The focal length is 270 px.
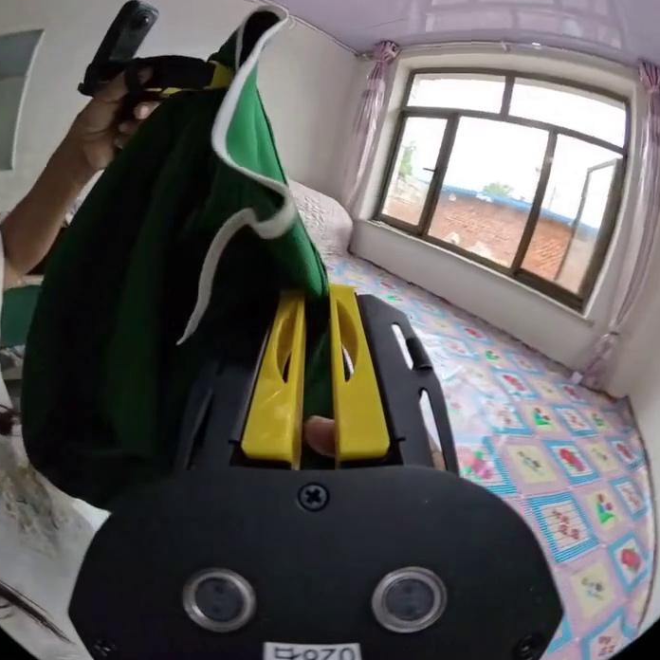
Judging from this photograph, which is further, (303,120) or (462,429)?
(303,120)

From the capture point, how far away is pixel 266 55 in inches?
60.27

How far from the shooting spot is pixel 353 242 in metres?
2.566

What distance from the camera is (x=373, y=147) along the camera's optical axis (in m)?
2.149

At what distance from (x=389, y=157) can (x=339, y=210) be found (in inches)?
30.91

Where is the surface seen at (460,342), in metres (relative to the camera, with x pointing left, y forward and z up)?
(-0.737, 1.420, -0.086)

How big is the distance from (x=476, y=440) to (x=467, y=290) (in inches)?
56.45

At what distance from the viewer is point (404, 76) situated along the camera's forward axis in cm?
184.3

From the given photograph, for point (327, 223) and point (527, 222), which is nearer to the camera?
point (527, 222)

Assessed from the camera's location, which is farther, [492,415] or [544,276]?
[544,276]

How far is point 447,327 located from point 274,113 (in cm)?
232.9

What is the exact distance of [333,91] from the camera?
80.44 inches

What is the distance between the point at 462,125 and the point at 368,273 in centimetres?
161.8

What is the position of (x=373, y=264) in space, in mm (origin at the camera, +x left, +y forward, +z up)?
(-418, 2497, 629)

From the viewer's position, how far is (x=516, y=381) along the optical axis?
1177 millimetres

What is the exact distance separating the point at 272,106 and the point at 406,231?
1.728 metres

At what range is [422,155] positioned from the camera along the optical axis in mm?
2084

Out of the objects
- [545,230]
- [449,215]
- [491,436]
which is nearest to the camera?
[491,436]

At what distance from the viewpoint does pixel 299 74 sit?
178.7 cm

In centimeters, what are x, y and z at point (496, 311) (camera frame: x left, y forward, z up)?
(-124.3, 177.6, 10.7)

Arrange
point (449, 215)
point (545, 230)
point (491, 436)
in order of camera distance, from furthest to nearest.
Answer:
point (449, 215) > point (545, 230) > point (491, 436)

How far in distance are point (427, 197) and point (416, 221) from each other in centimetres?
24.9

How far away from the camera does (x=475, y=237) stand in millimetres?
1958
